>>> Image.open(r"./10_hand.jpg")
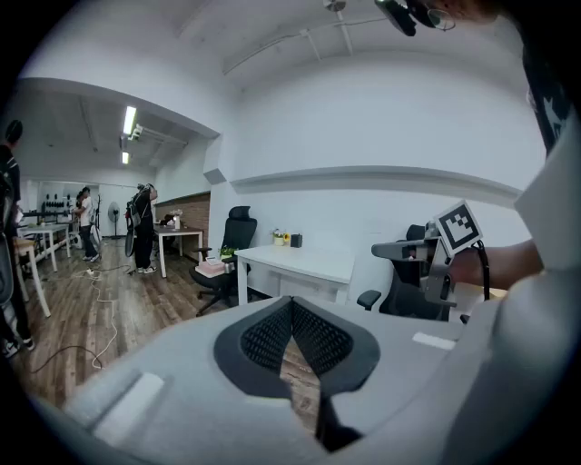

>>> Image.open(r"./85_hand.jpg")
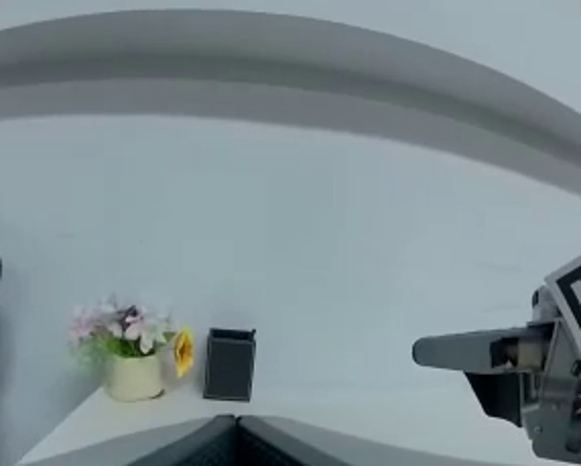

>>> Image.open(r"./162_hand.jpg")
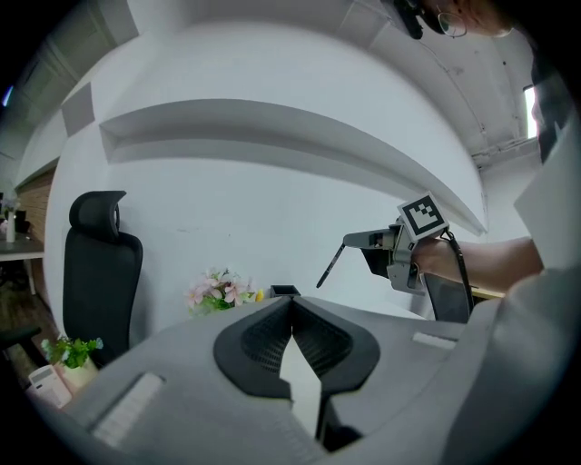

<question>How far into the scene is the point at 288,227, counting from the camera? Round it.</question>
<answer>approximately 0.5 m</answer>
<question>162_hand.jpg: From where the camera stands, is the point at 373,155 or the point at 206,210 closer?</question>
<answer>the point at 206,210</answer>
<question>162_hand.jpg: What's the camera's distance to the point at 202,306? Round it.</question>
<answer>approximately 0.3 m</answer>
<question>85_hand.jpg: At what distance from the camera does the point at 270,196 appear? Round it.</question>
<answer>approximately 0.7 m</answer>
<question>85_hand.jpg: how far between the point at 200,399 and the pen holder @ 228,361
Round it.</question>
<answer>approximately 0.1 m</answer>
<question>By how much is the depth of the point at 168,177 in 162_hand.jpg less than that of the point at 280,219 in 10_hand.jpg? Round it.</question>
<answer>1.1 m</answer>
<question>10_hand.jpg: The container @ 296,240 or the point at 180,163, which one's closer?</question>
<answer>the container @ 296,240</answer>
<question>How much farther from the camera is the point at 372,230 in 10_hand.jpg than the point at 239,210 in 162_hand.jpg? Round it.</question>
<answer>0.6 m</answer>
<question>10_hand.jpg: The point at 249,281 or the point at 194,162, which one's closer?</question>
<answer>the point at 249,281</answer>
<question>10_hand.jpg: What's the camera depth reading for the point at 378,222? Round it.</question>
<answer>approximately 1.0 m</answer>
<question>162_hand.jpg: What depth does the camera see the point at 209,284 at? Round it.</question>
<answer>approximately 0.3 m</answer>
